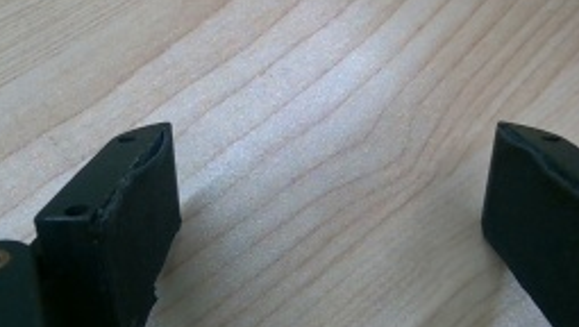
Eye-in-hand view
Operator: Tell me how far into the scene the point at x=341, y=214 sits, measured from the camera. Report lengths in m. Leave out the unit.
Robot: 0.105
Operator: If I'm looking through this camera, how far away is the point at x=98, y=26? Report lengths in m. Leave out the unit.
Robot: 0.129
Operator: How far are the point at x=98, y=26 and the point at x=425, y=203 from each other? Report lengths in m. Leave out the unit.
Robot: 0.093
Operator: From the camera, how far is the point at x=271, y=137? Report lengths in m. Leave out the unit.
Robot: 0.113
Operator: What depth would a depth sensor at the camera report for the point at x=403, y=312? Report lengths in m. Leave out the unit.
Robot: 0.096
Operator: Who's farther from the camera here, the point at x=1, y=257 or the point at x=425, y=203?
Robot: point at x=425, y=203
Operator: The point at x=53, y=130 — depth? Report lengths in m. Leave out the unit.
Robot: 0.115
